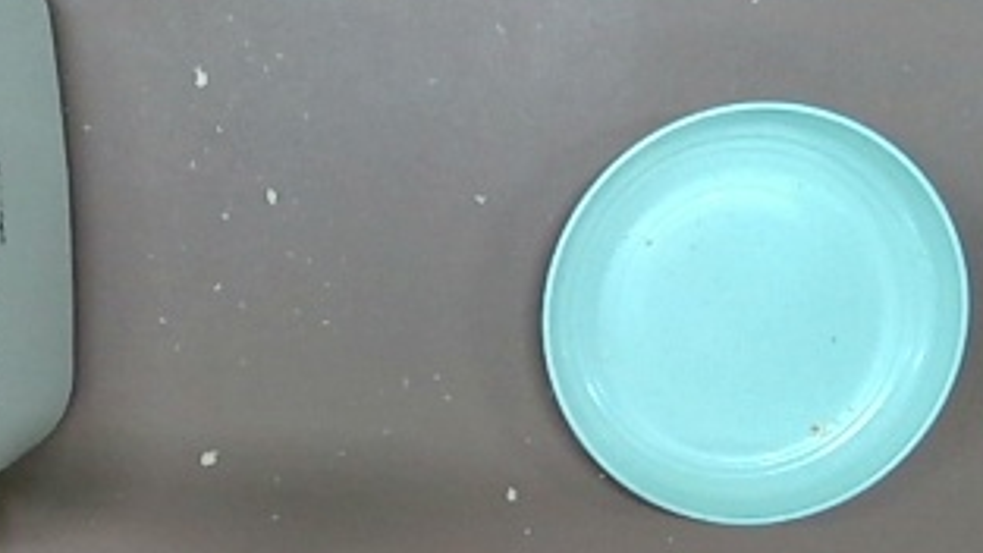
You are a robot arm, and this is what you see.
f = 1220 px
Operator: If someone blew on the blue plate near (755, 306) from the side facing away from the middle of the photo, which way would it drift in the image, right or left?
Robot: left
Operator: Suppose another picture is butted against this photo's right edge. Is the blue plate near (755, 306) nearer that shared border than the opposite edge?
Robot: yes
